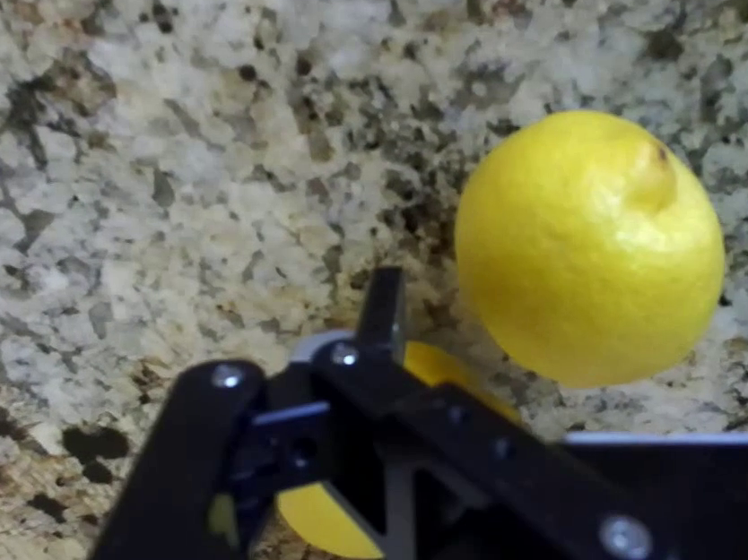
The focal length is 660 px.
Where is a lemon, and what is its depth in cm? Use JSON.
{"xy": [588, 231], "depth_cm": 13.0}
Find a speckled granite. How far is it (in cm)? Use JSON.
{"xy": [205, 95], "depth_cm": 17.3}
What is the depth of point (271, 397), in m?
0.11
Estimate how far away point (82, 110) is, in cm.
17.4
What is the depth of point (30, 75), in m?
0.17
